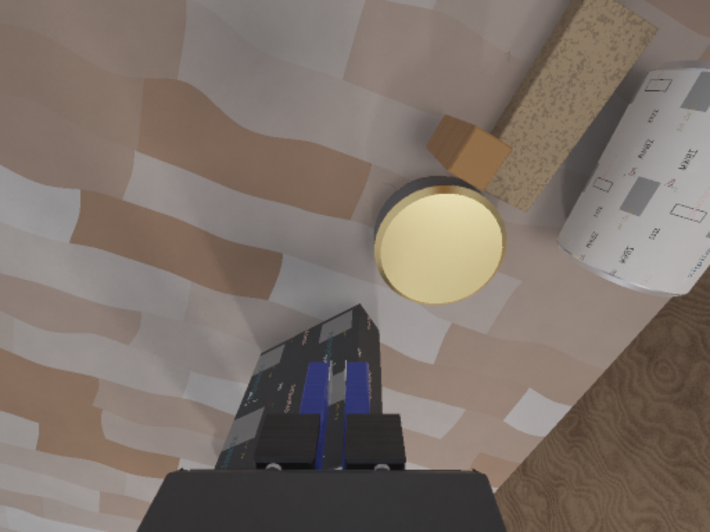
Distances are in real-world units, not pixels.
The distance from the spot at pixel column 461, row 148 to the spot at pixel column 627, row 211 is 4.0 in.
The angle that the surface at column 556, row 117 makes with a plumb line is 90°.
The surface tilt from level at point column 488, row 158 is 0°.
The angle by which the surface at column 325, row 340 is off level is 90°.
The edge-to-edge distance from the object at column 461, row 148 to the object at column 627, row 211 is 2.8 in.
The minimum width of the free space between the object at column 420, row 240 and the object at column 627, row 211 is 1.3 in.
